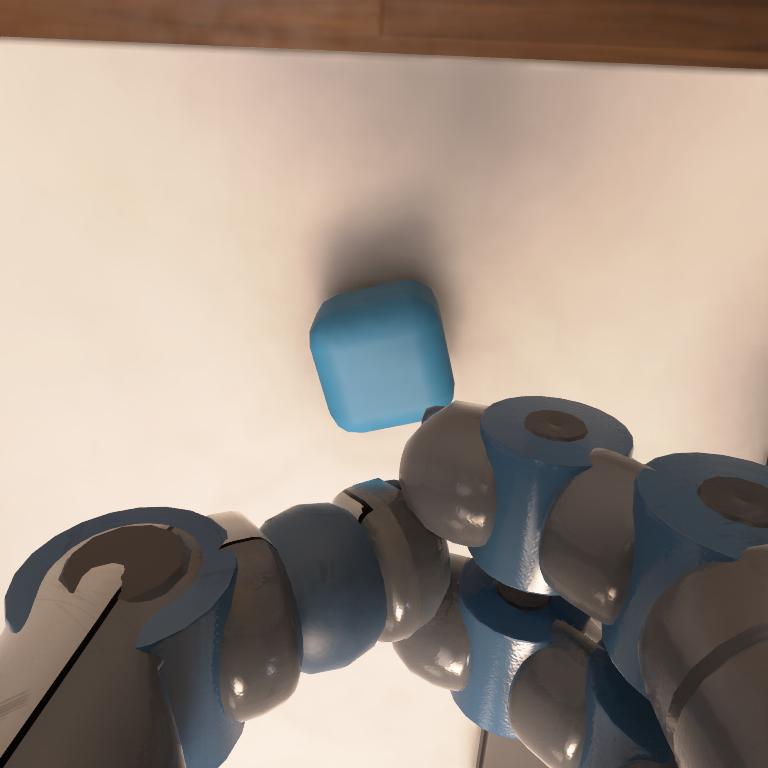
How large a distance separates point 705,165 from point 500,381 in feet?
0.254

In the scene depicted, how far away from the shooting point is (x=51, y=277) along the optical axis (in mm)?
174

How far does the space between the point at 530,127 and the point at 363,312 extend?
0.063 m

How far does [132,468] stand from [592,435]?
0.522 ft

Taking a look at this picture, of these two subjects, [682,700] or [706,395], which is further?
[706,395]

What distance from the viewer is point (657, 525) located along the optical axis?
0.067 m

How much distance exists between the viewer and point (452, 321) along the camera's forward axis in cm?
17.7

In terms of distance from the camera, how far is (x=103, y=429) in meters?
0.193

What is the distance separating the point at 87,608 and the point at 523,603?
62 mm

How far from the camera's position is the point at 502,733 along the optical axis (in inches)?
3.89

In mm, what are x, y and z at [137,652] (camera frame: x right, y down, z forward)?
(-26, 28, 65)

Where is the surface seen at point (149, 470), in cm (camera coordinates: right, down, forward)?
(-7.5, 2.8, 19.9)

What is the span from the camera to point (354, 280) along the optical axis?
173mm

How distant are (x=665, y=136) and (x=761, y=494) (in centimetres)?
11.7

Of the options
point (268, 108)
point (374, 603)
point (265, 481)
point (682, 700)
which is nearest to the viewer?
point (682, 700)

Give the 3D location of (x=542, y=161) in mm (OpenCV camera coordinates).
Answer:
(41, -57, 159)

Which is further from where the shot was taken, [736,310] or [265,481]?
[265,481]

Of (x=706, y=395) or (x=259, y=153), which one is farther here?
(x=706, y=395)

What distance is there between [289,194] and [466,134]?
0.048 metres

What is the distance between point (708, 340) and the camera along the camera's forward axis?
178 millimetres

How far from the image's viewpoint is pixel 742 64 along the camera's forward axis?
2.658ft

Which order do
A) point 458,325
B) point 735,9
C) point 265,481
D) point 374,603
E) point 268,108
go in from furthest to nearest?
point 735,9 > point 265,481 > point 458,325 > point 268,108 > point 374,603

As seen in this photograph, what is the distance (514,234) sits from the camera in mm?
167
